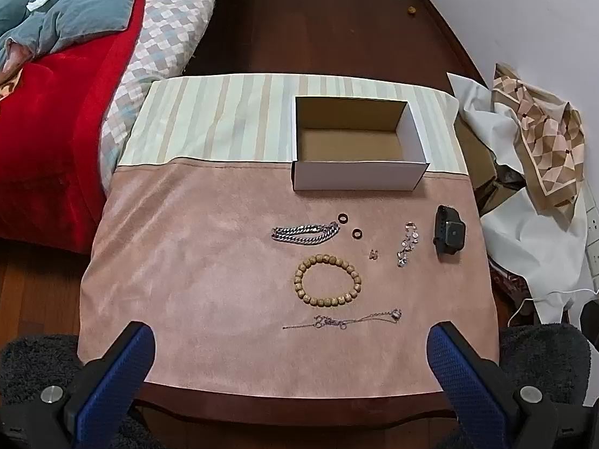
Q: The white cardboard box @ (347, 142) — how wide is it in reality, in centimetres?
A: 19.8 centimetres.
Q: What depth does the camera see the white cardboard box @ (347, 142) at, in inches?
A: 20.0 inches.
